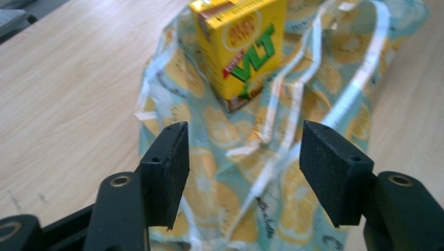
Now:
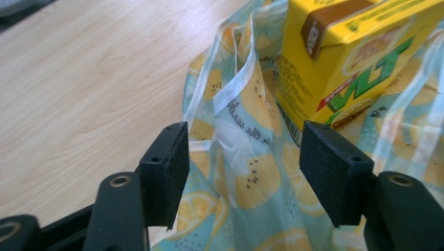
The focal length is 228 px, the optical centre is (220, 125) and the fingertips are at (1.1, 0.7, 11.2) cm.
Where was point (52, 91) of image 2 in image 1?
[37, 94]
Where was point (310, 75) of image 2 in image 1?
[212, 54]
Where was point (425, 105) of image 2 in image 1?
[303, 70]
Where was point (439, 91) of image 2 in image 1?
[313, 60]
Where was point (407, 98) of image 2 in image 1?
[291, 67]
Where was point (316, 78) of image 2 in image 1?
[215, 55]
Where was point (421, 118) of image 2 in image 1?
[297, 79]
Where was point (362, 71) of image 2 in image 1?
[247, 49]
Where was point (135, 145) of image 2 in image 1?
[106, 127]
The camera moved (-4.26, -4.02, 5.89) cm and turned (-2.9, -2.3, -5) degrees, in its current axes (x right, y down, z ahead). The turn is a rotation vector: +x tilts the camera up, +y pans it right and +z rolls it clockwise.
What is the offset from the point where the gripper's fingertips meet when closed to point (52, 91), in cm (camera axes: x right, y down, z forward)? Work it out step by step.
Same point in image 1: (37, 94)
Lens distortion: small
Without the rotation = (37, 94) rotated by (2.9, 2.3, 5) degrees = (54, 68)
Parallax in y = 68 - 91 = -23 px
Pixels from centre = 68 - 125 = -57 px
Depth = (focal length * move down - pixels from centre * move ahead) / parallax = (228 * (-4.02) - (-57) * 5.89) / (-23) = (-916.56 - (-335.73)) / (-23) = -580.83 / (-23) = 25.3 cm
Right of the camera ~ -18.9 cm
Down from the camera ~ -3.8 cm
Offset = (right, down, depth) - fingertips = (-18.9, -3.8, 25.3) - (1.1, 0.7, 11.2) = (-20.0, -4.5, 14.1) cm
If I closed now, would that point be between the fingertips? no
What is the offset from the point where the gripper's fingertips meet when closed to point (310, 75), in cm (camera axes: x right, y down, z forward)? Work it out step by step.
Same point in image 1: (212, 54)
Lens distortion: small
Without the rotation = (212, 54) rotated by (2.9, 2.3, 5) degrees = (228, 41)
Parallax in x = 228 - 310 = -82 px
Pixels from centre = 228 - 220 = 8 px
Depth = (focal length * move right - pixels from centre * move ahead) / parallax = (228 * (-4.26) - 8 * 5.89) / (-82) = (-971.28 - 47.12) / (-82) = -1018.4 / (-82) = 12.4 cm
Right of the camera = (x - centre x) * depth / focal length = (310 - 220) * 12.4 / 228 = 4.9 cm
Down from the camera = (y - centre y) * depth / focal length = (75 - 125) * 12.4 / 228 = -2.7 cm
Offset = (right, down, depth) - fingertips = (4.9, -2.7, 12.4) - (1.1, 0.7, 11.2) = (3.8, -3.4, 1.2) cm
If I closed now, would that point be between the fingertips? no
